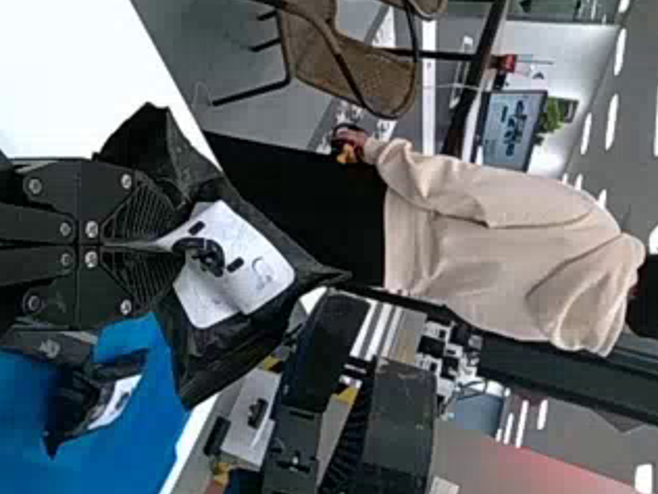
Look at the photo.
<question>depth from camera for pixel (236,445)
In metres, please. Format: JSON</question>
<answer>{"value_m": 2.433}</answer>
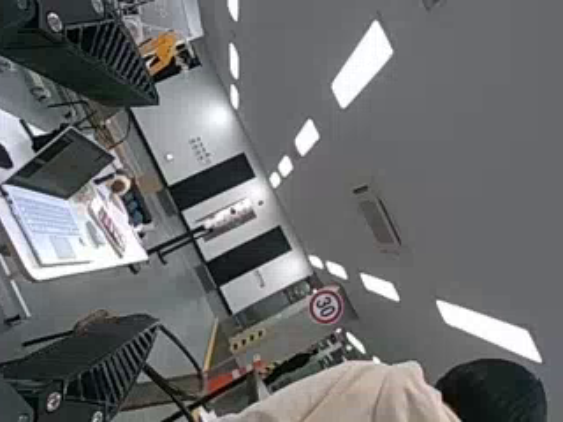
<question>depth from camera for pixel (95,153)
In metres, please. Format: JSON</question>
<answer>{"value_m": 1.271}</answer>
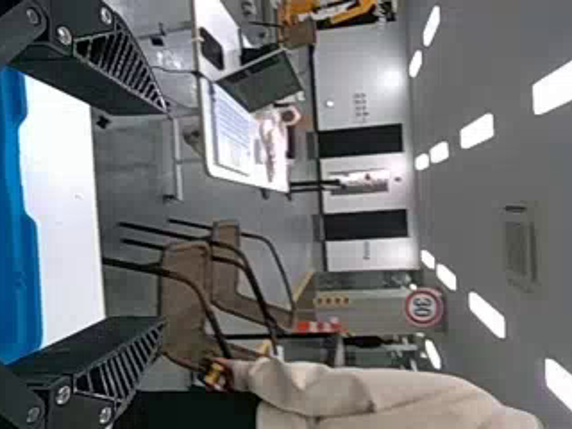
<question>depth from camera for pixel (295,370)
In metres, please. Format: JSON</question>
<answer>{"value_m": 0.848}</answer>
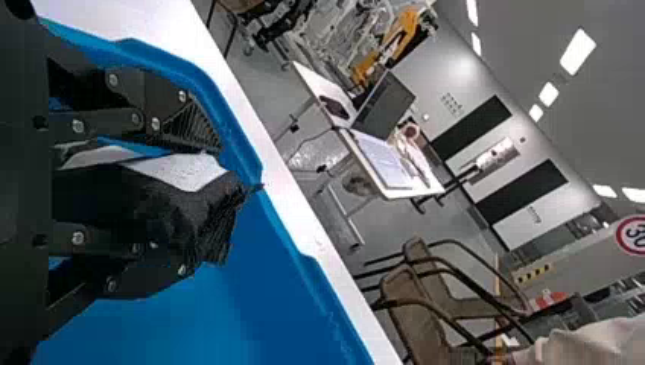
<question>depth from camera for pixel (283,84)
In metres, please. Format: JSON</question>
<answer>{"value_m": 3.217}</answer>
